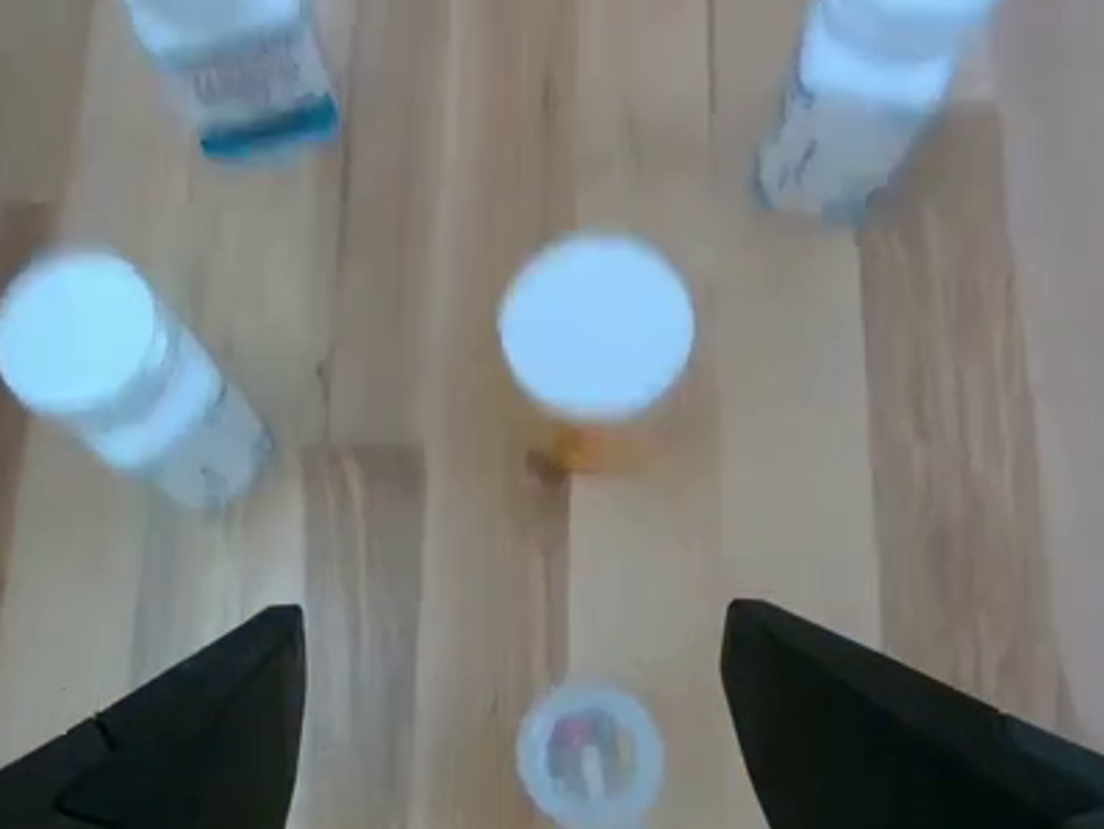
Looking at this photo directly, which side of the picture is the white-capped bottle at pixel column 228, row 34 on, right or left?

left

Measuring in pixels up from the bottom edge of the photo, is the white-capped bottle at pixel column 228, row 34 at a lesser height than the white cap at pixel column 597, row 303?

no

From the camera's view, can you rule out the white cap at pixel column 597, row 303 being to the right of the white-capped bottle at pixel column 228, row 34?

no

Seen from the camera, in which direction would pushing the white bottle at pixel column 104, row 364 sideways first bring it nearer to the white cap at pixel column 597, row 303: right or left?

right

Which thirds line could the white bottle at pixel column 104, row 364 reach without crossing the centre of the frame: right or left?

left

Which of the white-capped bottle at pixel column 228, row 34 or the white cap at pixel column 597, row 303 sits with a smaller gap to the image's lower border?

the white cap

